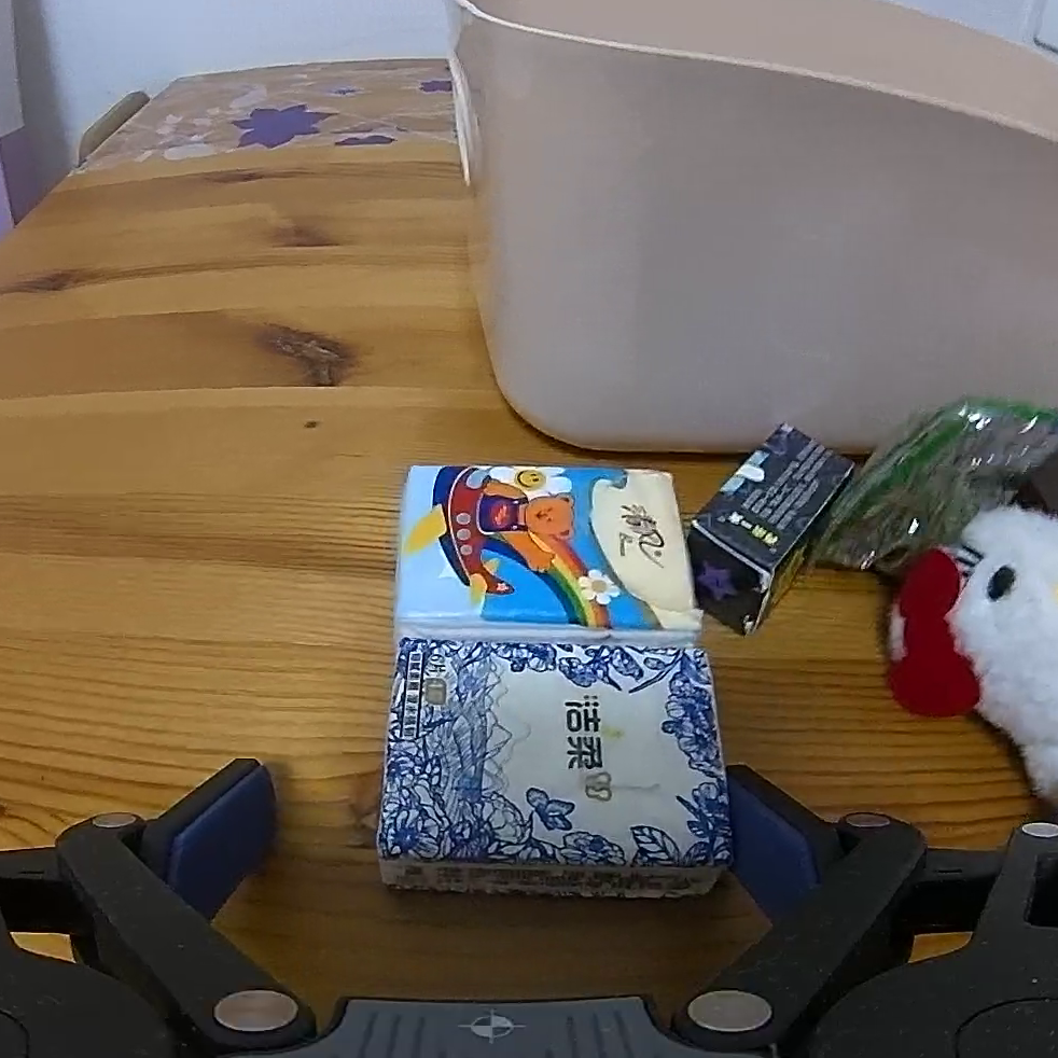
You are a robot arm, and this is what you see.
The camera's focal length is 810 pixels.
Given a maximum jaw aperture of 120 mm, is the blue-and-white tissue pack at (551, 763) narrow enough to be grasped between the jaws? Reply YES or NO.

YES.

right or left: where does the cartoon tissue pack at (540, 547) have to go to get to the dark small box at (766, 526)?

right

Looking at the picture, would you say the blue-and-white tissue pack at (551, 763) is left or right of the dark small box at (766, 526)?

left

In the image, to move the blue-and-white tissue pack at (551, 763) to the cartoon tissue pack at (540, 547), is the direction down or up?

up

